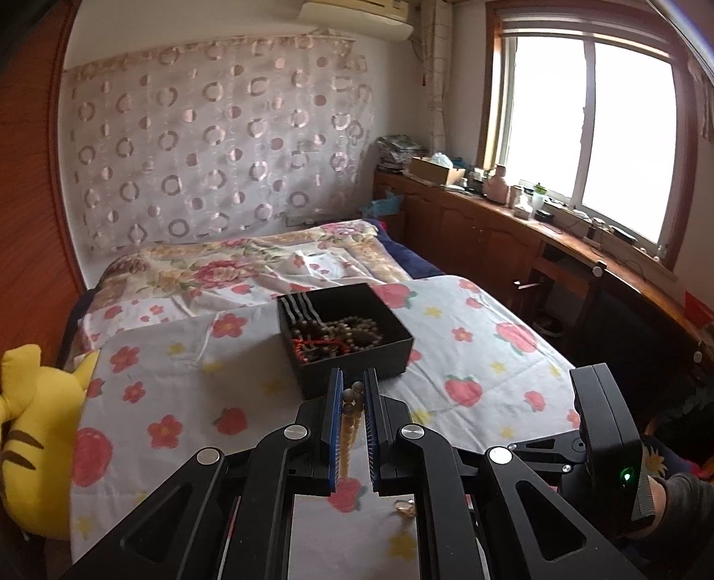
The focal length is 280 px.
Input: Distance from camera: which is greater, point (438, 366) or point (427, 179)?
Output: point (427, 179)
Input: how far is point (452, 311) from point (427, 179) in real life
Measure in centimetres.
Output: 160.5 cm
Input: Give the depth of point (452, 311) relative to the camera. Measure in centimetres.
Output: 45.8 cm
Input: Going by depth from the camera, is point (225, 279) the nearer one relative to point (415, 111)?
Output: yes
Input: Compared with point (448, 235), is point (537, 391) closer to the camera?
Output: yes
